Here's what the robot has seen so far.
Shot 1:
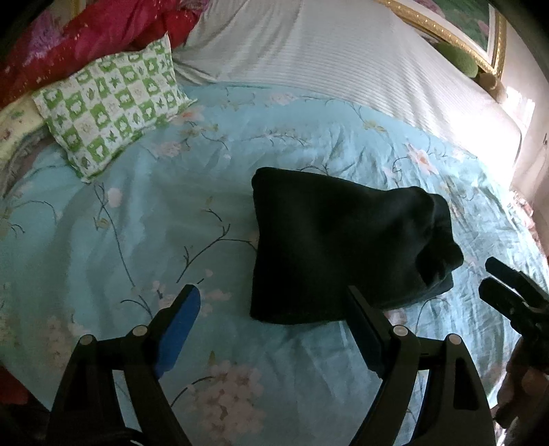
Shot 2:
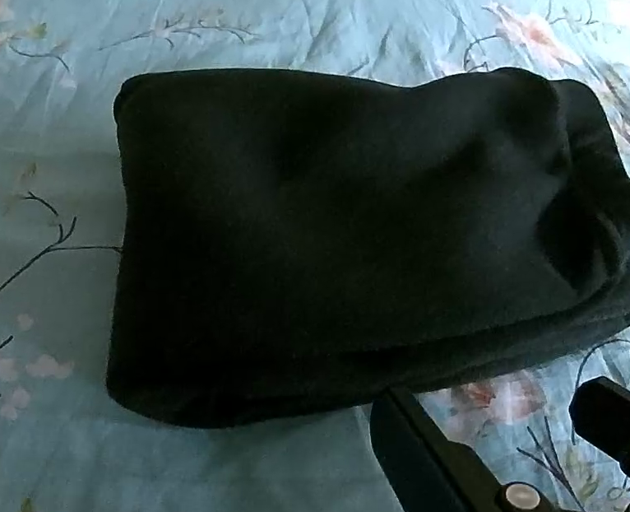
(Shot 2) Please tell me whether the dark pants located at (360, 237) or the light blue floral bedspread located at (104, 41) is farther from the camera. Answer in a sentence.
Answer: The light blue floral bedspread is deeper.
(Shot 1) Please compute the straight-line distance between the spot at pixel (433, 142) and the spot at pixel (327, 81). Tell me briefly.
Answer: 0.393 m
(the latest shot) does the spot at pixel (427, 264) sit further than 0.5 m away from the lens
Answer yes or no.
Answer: No
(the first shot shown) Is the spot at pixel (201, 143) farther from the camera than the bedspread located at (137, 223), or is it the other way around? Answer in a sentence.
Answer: The spot at pixel (201, 143) is more distant.
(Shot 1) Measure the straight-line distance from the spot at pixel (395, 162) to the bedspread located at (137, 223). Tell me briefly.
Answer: About 0.519 m, straight-line.
